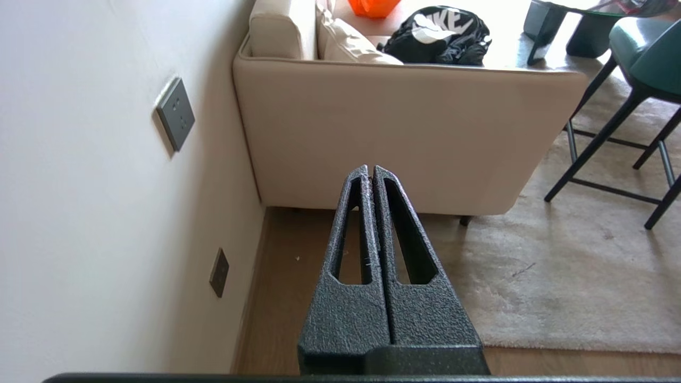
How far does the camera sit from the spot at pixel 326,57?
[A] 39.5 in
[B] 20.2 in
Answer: A
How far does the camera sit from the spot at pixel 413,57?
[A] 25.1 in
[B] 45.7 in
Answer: B
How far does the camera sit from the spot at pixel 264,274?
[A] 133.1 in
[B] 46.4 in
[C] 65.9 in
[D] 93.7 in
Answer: B
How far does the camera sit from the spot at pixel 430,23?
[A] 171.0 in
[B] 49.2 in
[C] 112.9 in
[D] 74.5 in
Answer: B
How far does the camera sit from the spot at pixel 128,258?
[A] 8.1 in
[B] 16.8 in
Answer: B
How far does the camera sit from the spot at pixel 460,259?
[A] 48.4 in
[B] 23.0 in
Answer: A
